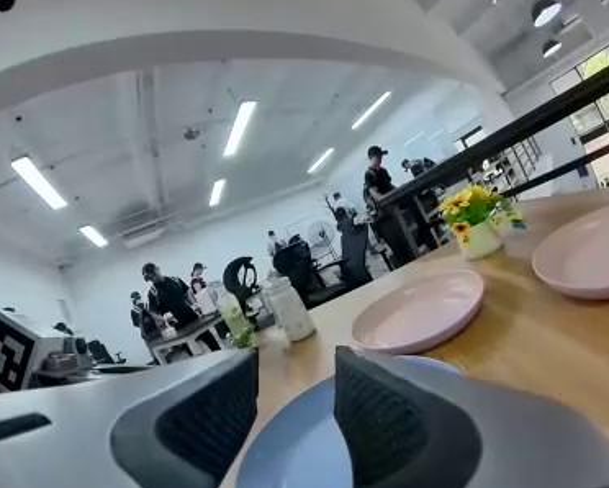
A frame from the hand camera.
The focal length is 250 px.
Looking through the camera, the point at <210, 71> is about 2.62 metres away.
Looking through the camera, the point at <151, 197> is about 4.59 metres away.
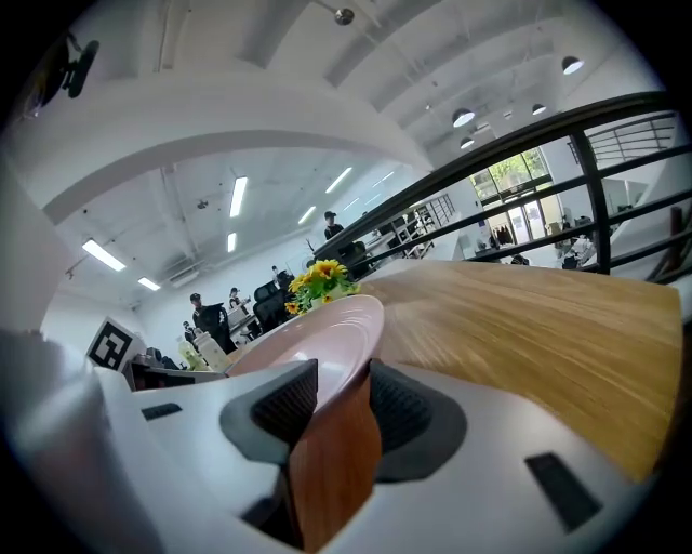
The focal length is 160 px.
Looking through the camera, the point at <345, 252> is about 1.58 metres away.
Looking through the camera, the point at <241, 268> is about 4.83 metres away.
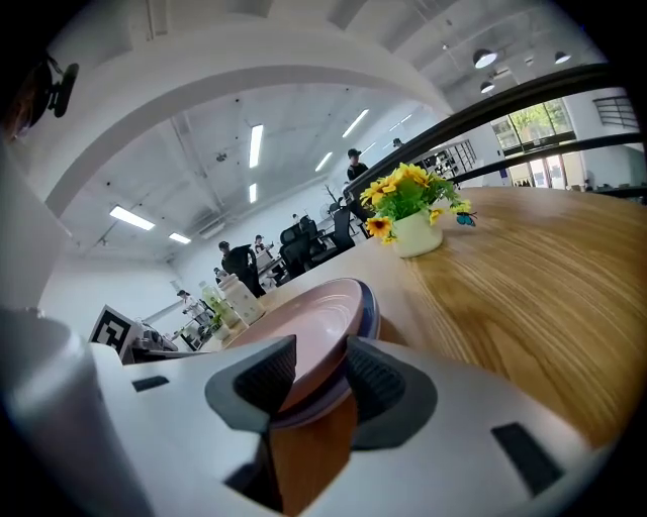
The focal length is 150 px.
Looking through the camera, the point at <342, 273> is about 0.40 metres away.
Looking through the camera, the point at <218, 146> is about 2.35 metres away.
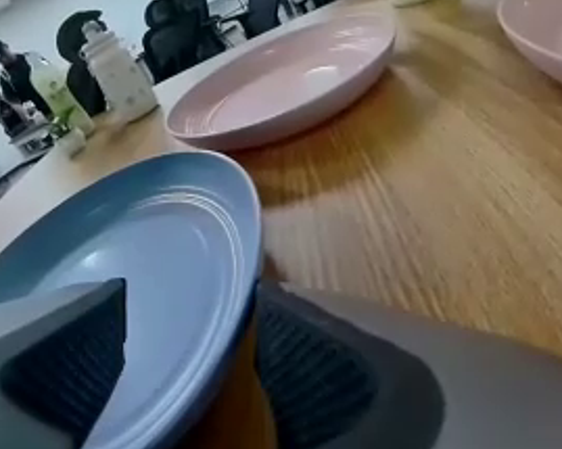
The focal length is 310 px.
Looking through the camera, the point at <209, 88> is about 0.36 metres away.
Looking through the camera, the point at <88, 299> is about 0.08 metres away.
